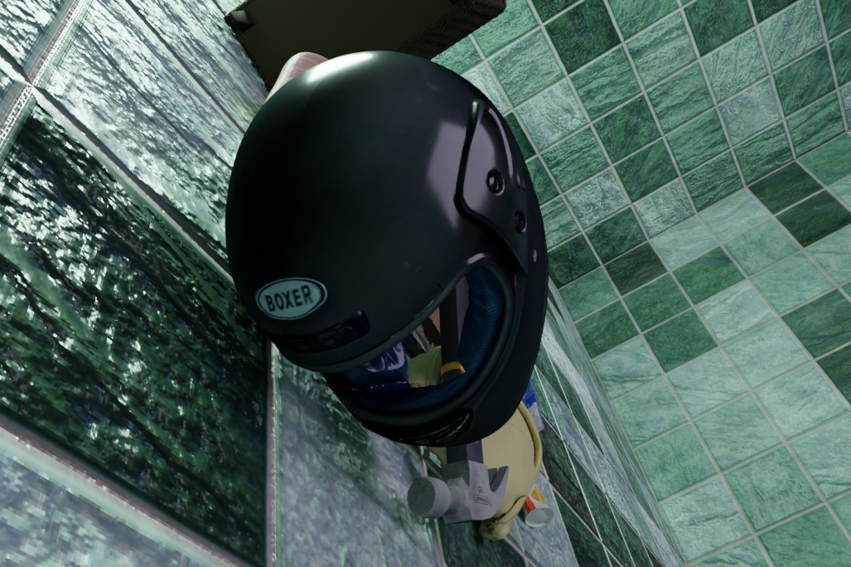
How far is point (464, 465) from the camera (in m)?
0.753
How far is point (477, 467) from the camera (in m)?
0.807
